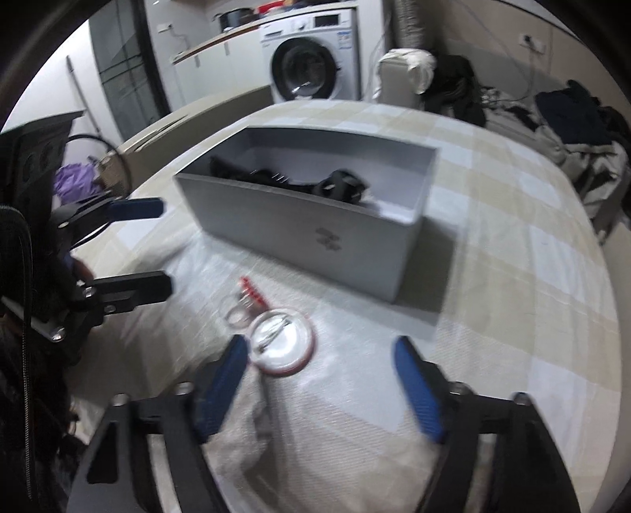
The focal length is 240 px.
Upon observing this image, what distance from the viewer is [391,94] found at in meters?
0.832

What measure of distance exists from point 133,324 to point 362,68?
4.743ft

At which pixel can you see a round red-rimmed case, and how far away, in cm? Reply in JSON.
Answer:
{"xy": [282, 341], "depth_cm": 13.7}

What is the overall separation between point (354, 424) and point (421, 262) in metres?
0.117

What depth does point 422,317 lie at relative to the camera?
0.459 feet

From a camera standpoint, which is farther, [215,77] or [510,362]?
[215,77]

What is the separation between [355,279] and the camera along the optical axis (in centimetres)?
14.6

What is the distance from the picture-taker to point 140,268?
19.1cm

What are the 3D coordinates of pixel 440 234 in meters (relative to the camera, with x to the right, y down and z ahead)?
(0.096, -0.032, 0.180)

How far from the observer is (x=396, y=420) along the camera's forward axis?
0.106m

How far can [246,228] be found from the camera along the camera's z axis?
0.536 feet

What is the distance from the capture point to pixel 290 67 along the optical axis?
106.4 centimetres

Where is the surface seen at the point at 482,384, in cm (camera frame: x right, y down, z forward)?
(9.3, 6.5, 10.8)

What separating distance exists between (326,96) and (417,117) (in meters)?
1.001

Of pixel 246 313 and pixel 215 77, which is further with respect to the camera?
pixel 215 77

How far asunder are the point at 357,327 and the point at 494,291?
0.105 meters

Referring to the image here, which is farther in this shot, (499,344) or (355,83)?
(355,83)

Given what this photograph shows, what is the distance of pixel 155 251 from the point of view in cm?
20.2
